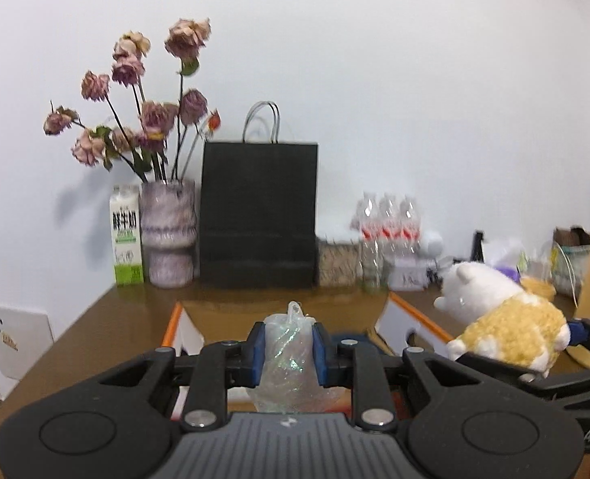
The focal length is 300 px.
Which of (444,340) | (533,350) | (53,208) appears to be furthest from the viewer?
(53,208)

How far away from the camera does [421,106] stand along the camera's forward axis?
0.750 meters

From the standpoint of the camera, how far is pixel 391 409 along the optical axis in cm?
6.1

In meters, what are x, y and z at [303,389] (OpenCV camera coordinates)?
(0.004, 0.068, 0.125)

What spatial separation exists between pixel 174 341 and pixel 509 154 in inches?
42.94

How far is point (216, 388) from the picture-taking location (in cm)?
7.0

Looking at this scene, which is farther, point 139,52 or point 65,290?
point 65,290

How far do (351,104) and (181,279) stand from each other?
0.606m

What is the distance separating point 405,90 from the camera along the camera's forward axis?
2.414 feet

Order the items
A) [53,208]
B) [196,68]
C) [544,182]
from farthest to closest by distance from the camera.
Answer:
[544,182]
[53,208]
[196,68]

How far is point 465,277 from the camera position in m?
0.197

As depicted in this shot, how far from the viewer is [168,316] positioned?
1.645 feet

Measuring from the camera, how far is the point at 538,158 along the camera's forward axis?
841mm

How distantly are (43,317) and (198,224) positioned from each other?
2.153 feet

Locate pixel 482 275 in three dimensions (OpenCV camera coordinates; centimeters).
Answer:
(14.0, 2.5, 19.3)

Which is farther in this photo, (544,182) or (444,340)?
(544,182)

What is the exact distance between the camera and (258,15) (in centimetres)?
64.2

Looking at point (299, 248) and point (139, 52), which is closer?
point (139, 52)

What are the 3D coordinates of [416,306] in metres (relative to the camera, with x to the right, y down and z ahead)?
(0.260, 0.141, 0.598)

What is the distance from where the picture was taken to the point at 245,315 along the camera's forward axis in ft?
1.381

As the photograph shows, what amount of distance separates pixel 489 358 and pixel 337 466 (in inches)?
4.83

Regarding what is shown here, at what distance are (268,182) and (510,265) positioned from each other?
2.095ft

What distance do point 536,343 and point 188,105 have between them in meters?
0.601
